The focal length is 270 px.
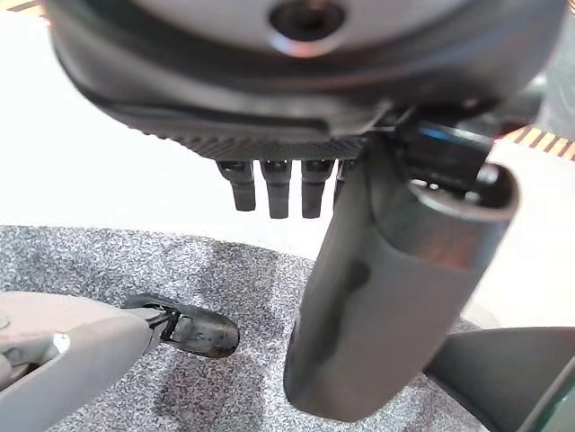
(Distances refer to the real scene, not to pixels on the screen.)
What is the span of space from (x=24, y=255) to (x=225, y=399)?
1.252 ft

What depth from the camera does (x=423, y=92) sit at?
49 mm

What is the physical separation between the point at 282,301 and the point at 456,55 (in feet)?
1.575

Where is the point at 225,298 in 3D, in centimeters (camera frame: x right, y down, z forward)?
(-13.0, 12.3, 46.9)

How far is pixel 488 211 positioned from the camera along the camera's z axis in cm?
5.0

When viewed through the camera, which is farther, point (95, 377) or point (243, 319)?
point (243, 319)

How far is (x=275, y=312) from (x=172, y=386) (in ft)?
0.627

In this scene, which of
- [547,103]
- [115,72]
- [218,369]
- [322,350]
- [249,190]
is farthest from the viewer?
[547,103]

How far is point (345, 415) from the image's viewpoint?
89 millimetres

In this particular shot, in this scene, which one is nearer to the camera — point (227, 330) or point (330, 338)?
point (330, 338)

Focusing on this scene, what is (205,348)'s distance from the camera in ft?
1.409

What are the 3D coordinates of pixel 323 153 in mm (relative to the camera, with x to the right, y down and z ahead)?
(8, -24, 90)

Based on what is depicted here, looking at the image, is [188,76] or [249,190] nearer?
[188,76]

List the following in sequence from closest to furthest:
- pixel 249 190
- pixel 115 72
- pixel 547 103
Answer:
pixel 115 72, pixel 249 190, pixel 547 103

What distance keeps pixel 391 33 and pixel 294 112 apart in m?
0.021

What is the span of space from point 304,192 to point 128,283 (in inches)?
15.71

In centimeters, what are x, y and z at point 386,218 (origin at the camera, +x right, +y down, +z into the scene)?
(1.6, -0.2, 5.0)

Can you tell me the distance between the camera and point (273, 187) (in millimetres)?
160

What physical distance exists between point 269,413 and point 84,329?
13.98 inches

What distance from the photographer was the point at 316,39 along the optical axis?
43 mm

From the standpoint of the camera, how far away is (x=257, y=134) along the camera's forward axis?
0.062 metres

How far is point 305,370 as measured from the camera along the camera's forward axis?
7.8 centimetres

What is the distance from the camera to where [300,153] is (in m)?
0.091
